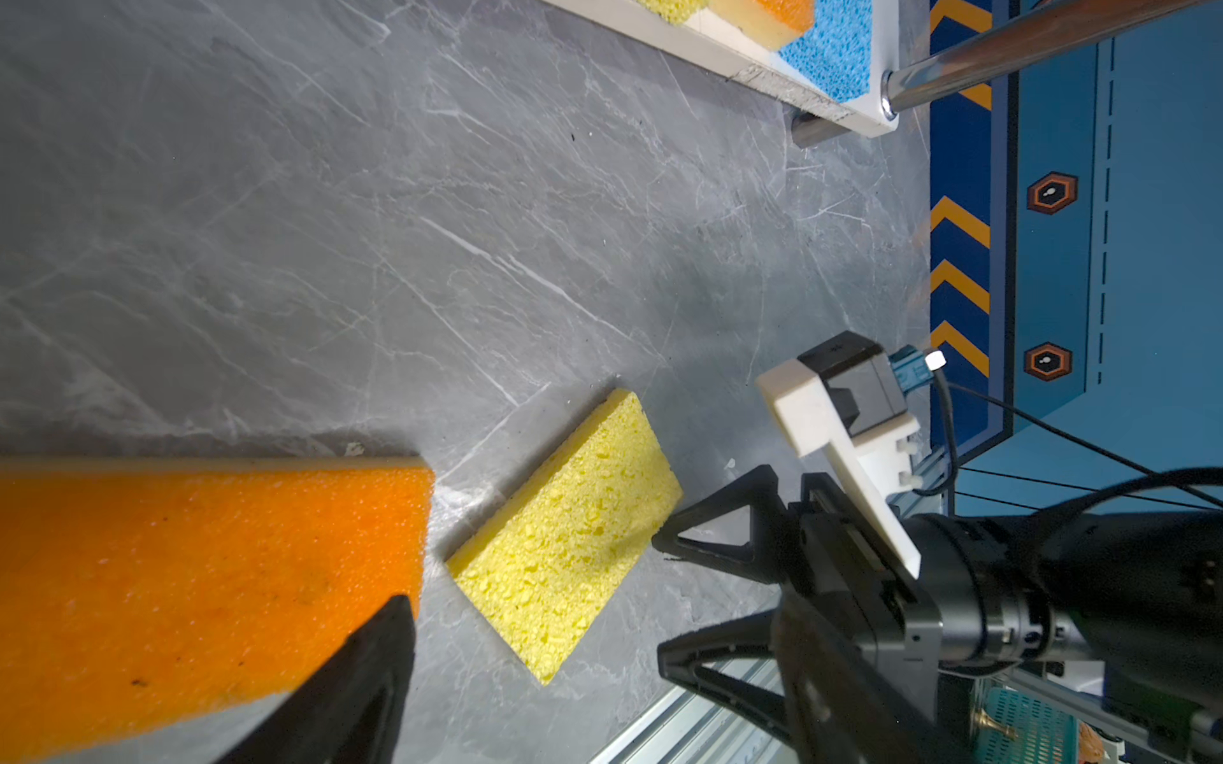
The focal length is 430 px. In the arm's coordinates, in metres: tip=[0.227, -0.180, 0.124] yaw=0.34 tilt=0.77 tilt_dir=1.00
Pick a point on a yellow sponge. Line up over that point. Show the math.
Yellow sponge: pixel (569, 549)
Spot straight below the gripper: (428, 496)
Error right in the image ≈ 0.062 m
Error up in the image ≈ -0.034 m
Image right, in the arm's axes = (cos(yaw), sin(yaw)) = (cos(0.34), sin(0.34)) = (0.943, 0.333)
Image up, in the arm's axes = (-sin(yaw), cos(yaw)) = (-0.333, 0.943)
Move = error right * image right + error up * image up = 0.062 * (0.943, 0.333) + (-0.034) * (-0.333, 0.943) = (0.070, -0.011) m
New position = tip + move = (0.227, -0.180) + (0.070, -0.011) = (0.297, -0.191) m
Distance to move = sqrt(0.070^2 + (-0.011)^2) = 0.071 m
Lined up before the move (within 0.02 m)? 0.071 >= 0.02, so no
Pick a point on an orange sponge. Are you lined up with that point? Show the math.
Orange sponge: pixel (198, 581)
Spot straight below the gripper: (428, 496)
Error right in the image ≈ -0.072 m
Error up in the image ≈ -0.006 m
Image right, in the arm's axes = (cos(yaw), sin(yaw)) = (cos(0.34), sin(0.34)) = (0.943, 0.333)
Image up, in the arm's axes = (-sin(yaw), cos(yaw)) = (-0.333, 0.943)
Move = error right * image right + error up * image up = -0.072 * (0.943, 0.333) + (-0.006) * (-0.333, 0.943) = (-0.066, -0.030) m
New position = tip + move = (0.227, -0.180) + (-0.066, -0.030) = (0.161, -0.210) m
Distance to move = sqrt((-0.066)^2 + (-0.030)^2) = 0.072 m
Lined up (within 0.02 m)? 0.072 >= 0.02, so no
